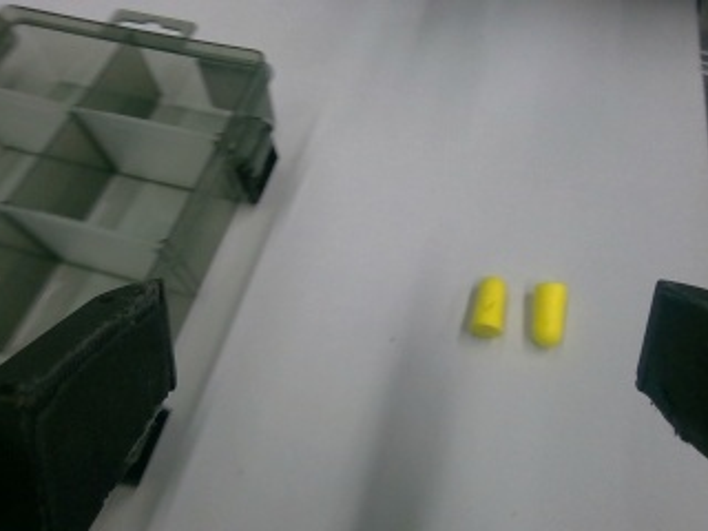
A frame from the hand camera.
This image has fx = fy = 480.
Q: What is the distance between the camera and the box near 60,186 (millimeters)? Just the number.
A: 198
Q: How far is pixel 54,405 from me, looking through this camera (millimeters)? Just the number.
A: 57
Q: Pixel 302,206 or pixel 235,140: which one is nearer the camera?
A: pixel 235,140
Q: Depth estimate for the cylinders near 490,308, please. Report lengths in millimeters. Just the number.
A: 186
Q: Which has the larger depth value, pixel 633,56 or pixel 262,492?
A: pixel 633,56
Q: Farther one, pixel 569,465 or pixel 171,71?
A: pixel 171,71
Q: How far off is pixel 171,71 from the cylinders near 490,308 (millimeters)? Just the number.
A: 179
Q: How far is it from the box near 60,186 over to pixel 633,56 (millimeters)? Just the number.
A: 296
